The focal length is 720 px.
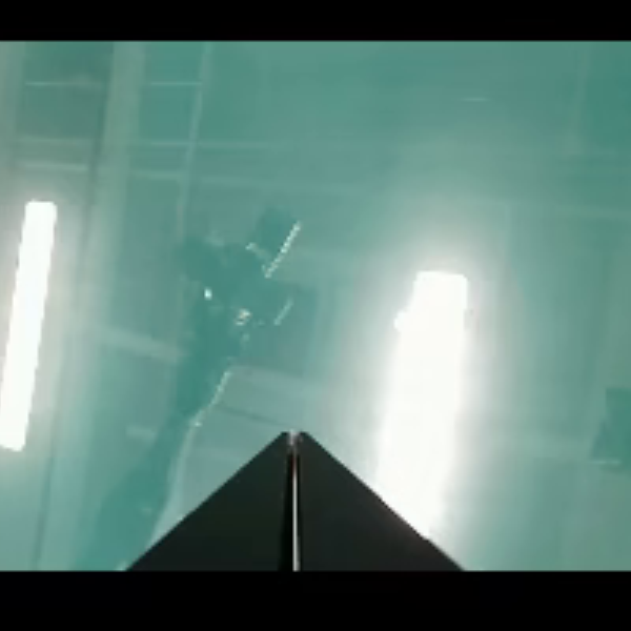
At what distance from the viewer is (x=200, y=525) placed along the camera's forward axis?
116 mm

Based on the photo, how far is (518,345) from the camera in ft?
1.139

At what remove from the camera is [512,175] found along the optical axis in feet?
1.163

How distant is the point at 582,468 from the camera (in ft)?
1.090

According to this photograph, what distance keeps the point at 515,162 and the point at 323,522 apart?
276 mm

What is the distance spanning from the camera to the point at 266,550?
0.119 meters

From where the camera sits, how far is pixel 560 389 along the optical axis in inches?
13.33

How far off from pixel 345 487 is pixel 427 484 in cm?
24.1

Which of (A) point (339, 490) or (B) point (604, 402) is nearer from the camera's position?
(A) point (339, 490)

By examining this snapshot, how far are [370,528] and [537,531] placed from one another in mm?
252

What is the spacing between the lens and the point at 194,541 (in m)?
0.110

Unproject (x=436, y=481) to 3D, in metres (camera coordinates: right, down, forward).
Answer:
(0.060, 0.082, 0.359)

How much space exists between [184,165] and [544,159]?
20.8 cm

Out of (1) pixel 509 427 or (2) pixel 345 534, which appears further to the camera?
(1) pixel 509 427

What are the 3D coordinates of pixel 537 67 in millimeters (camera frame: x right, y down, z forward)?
(103, -115, 353)

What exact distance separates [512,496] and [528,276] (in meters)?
0.104

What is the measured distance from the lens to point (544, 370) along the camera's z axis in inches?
13.46

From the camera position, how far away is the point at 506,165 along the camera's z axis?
356 millimetres

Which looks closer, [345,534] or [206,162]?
[345,534]

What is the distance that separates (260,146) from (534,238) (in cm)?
16.2

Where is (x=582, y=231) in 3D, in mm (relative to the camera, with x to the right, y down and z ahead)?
(120, -37, 340)
